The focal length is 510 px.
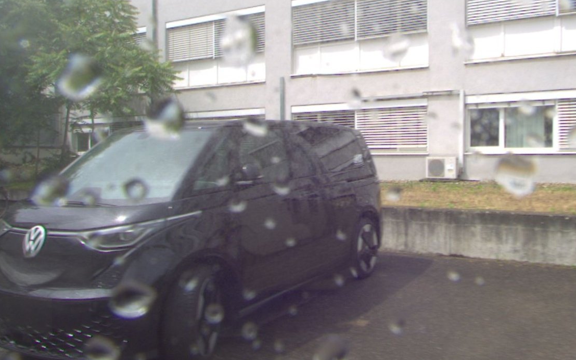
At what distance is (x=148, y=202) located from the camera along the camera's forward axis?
150 inches

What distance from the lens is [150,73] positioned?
14709 mm

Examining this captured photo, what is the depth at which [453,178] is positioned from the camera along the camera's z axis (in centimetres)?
1241

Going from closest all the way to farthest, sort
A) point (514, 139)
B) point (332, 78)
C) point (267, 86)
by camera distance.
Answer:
1. point (514, 139)
2. point (332, 78)
3. point (267, 86)

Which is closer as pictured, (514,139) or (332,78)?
(514,139)

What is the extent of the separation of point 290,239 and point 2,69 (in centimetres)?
1240

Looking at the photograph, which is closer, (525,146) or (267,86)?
(525,146)

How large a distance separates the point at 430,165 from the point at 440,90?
189 cm

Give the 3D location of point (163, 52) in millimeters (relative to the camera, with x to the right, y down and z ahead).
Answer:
(-4355, -4325, 18284)

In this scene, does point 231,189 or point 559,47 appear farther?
point 559,47

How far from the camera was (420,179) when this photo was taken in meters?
12.8

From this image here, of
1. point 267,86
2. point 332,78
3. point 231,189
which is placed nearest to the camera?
point 231,189

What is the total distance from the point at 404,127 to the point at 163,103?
9110 mm

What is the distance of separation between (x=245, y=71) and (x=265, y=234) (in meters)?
12.7

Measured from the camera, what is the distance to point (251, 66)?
16.4 metres

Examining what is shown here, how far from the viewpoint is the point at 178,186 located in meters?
3.83

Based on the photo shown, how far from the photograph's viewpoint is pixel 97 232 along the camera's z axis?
3687mm

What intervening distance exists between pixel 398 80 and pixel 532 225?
24.2ft

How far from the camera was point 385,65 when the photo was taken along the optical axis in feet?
45.5

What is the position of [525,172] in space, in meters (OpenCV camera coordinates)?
(5.69, -0.17, 11.79)

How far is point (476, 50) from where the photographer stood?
1244cm

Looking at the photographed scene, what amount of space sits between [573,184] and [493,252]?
527 cm

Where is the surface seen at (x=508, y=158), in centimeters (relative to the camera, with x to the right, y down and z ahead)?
(535, -50, 1200)
